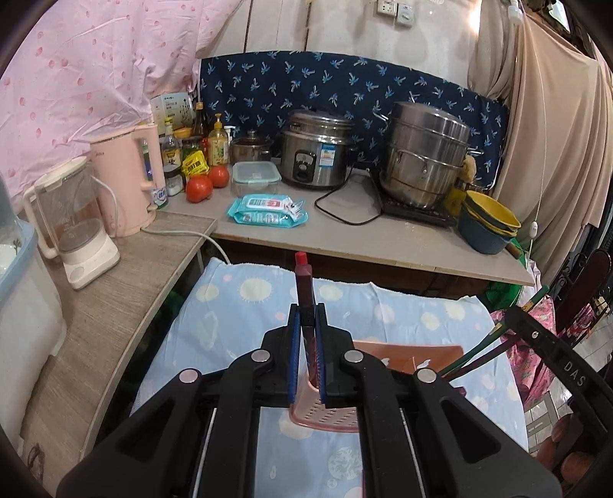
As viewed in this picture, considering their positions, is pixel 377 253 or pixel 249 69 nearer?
pixel 377 253

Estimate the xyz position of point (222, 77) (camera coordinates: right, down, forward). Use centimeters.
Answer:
(-38.0, -76.7, 80.5)

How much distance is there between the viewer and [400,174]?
664 millimetres

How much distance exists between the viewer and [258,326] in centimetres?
37.5

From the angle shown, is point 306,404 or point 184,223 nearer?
point 306,404

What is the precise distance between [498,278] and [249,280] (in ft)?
2.336

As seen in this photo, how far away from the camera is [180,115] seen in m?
0.782

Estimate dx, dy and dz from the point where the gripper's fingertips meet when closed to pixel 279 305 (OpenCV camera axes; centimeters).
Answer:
(-5.0, 6.8, 28.7)

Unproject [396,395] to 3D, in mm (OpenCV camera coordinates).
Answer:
(29, 49, 63)

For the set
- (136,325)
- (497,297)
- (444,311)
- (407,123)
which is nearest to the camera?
(136,325)

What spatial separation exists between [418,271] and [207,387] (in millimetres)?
744

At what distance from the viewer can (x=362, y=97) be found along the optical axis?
0.809 meters

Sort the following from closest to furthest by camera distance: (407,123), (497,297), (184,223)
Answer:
(184,223) < (407,123) < (497,297)

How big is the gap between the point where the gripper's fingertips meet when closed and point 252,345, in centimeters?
25.9

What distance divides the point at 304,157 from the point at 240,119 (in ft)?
1.613

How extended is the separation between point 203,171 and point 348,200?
526mm

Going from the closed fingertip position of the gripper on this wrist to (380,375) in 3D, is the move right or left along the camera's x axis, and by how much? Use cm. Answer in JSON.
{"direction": "right", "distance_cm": 2.5}

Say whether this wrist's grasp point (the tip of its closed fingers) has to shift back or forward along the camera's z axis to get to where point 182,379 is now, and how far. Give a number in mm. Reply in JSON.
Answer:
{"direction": "back", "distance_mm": 69}

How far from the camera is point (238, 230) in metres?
0.565

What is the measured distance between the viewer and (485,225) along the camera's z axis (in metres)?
0.573

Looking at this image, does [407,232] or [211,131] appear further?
[211,131]

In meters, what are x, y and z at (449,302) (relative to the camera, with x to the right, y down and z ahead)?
(0.342, 0.130, 0.481)

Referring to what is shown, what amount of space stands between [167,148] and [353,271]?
0.741m

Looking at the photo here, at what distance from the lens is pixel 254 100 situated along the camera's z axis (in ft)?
2.889

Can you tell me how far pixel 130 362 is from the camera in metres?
0.271

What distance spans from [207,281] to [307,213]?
345mm

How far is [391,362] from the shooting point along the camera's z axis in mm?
240
